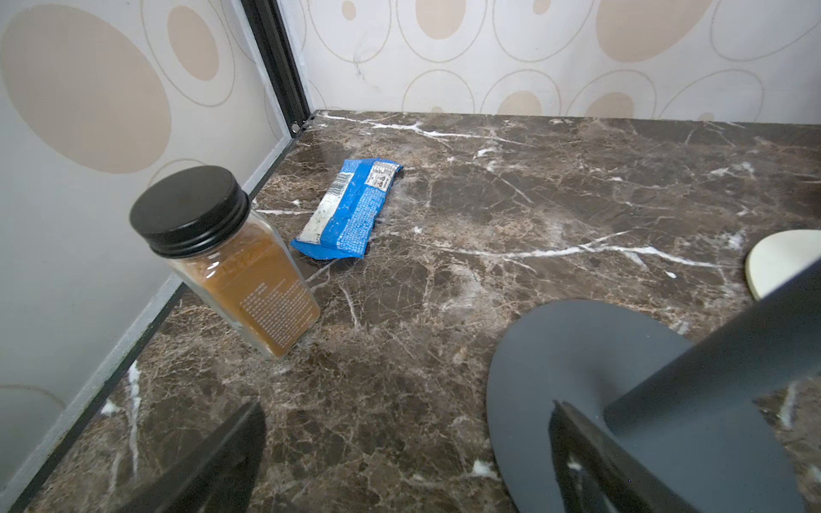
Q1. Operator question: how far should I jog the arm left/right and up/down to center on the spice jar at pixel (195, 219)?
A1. left 8.3 cm / up 4.9 cm

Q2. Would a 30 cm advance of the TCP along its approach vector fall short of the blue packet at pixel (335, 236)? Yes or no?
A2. no

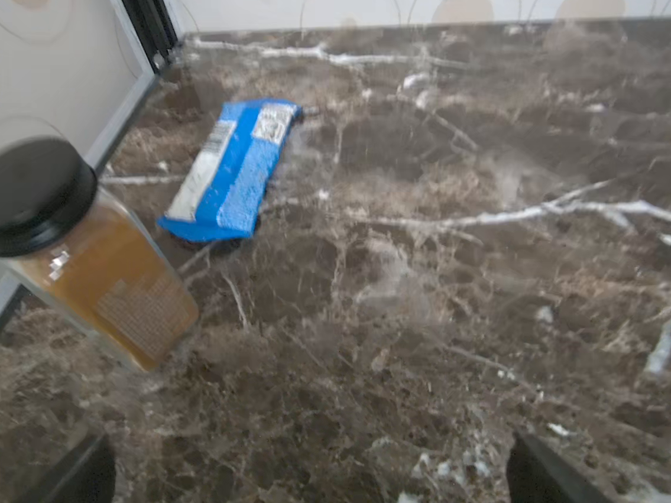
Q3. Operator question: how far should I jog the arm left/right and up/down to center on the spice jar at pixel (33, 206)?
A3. left 8.9 cm / up 3.8 cm

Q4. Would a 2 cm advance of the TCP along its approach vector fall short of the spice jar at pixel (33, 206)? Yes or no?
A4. yes

